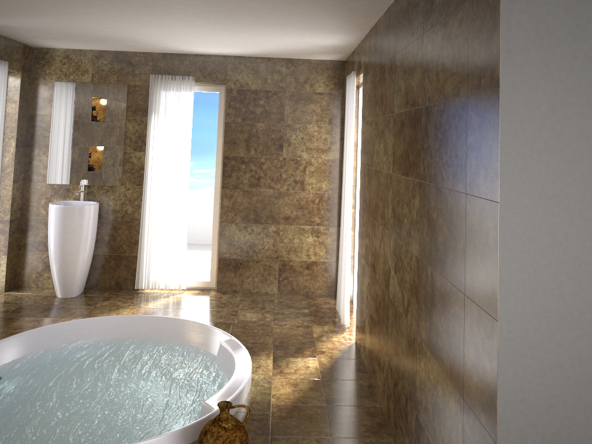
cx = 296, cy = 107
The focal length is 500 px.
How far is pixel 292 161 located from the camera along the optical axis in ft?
17.5

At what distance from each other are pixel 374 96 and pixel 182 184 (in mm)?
2568

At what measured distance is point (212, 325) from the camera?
3956 millimetres

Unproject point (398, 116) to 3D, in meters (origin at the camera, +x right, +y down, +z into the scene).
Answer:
(0.59, 0.05, 2.90)

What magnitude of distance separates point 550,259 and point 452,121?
629 millimetres

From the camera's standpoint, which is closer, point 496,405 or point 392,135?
point 496,405

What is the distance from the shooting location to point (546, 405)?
1503 millimetres

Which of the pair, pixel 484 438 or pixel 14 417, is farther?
pixel 14 417

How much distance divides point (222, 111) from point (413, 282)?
3.40 meters

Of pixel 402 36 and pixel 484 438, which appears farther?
pixel 402 36

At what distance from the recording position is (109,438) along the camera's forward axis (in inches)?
98.6

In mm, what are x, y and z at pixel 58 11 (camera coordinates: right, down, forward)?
(-1782, -713, 3743)

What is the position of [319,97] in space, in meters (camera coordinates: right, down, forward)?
(0.25, -0.10, 5.39)

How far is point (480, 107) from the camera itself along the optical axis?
1714mm

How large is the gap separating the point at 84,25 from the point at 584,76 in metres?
3.78

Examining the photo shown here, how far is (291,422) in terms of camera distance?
2839mm

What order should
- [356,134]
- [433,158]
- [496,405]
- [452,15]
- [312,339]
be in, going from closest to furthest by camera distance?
1. [496,405]
2. [452,15]
3. [433,158]
4. [312,339]
5. [356,134]

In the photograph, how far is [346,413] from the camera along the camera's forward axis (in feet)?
9.73

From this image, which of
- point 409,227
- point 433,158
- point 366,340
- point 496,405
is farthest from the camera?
point 366,340

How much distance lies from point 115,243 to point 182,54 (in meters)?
2.10

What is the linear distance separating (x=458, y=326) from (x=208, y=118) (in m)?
19.9

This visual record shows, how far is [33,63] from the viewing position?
531 cm

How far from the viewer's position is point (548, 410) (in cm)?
150
